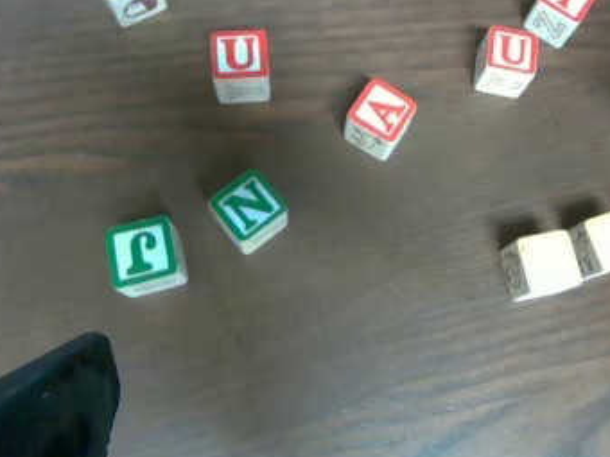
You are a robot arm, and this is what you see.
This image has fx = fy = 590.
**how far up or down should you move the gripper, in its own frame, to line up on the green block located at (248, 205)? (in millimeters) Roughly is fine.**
74 millimeters down.

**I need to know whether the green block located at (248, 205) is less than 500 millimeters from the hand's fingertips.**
Yes.

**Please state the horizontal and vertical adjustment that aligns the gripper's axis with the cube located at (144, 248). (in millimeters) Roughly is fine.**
116 millimeters to the left, then 84 millimeters down.

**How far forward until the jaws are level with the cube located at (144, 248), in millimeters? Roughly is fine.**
156 millimeters.

